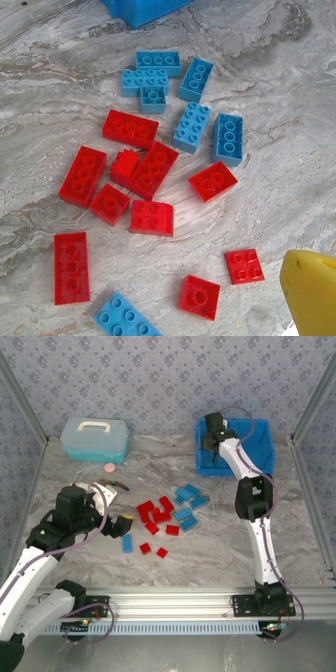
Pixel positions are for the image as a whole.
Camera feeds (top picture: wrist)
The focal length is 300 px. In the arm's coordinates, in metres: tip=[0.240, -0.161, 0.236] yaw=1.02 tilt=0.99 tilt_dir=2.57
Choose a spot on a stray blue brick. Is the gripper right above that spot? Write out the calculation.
Stray blue brick: pixel (127, 317)
Going straight down, the gripper lands at: (126, 310)
Gap right in the image ≈ 0.000 m
Gap up in the image ≈ -0.006 m
Image right, in the arm's axes = (cos(yaw), sin(yaw)) = (cos(1.02), sin(1.02)) = (0.523, 0.852)
Image up, in the arm's axes = (-sin(yaw), cos(yaw)) = (-0.852, 0.523)
Move = gap right * image right + gap up * image up = 0.000 * (0.523, 0.852) + (-0.006) * (-0.852, 0.523) = (0.005, -0.003) m
New position = tip + move = (0.240, -0.161) + (0.005, -0.003) = (0.245, -0.164) m
Distance to move = sqrt(0.005^2 + (-0.003)^2) = 0.006 m
Lined up (within 0.02 m)? 0.006 < 0.02, so yes
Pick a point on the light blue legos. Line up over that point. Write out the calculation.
Light blue legos: pixel (194, 125)
Going straight down, the gripper lands at: (126, 310)
Gap right in the image ≈ 0.082 m
Gap up in the image ≈ 0.206 m
Image right, in the arm's axes = (cos(yaw), sin(yaw)) = (cos(1.02), sin(1.02)) = (0.523, 0.852)
Image up, in the arm's axes = (-sin(yaw), cos(yaw)) = (-0.852, 0.523)
Move = gap right * image right + gap up * image up = 0.082 * (0.523, 0.852) + 0.206 * (-0.852, 0.523) = (-0.133, 0.178) m
New position = tip + move = (0.240, -0.161) + (-0.133, 0.178) = (0.107, 0.017) m
Distance to move = sqrt((-0.133)^2 + 0.178^2) = 0.222 m
Lined up already (within 0.02 m)? 0.222 >= 0.02, so no
